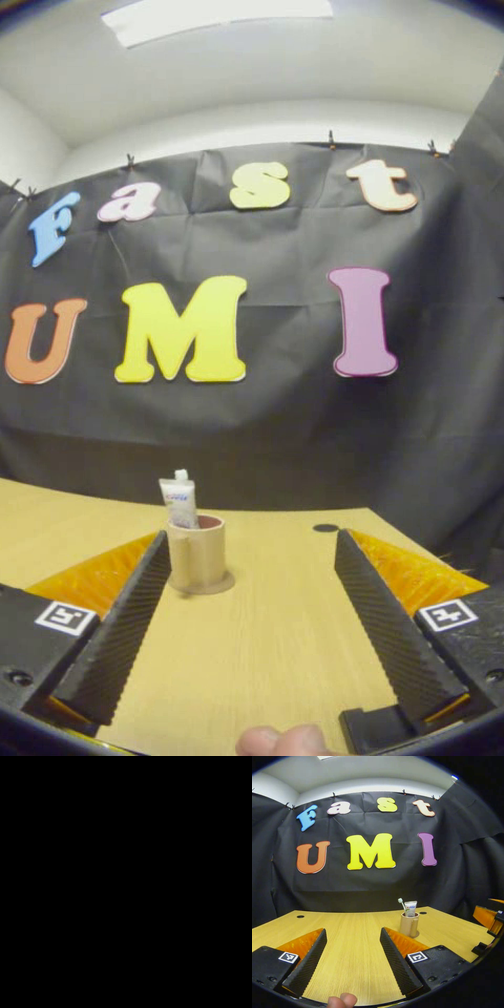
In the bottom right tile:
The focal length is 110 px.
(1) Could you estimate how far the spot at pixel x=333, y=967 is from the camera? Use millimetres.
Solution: ~189 mm
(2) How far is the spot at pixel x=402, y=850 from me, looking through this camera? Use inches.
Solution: ~24.7 in
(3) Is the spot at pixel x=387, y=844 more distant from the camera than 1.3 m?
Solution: no
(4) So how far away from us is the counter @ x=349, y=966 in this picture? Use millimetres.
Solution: ~205 mm
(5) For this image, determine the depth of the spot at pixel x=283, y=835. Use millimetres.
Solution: ~535 mm
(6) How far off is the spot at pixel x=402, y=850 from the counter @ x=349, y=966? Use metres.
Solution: ~0.655 m
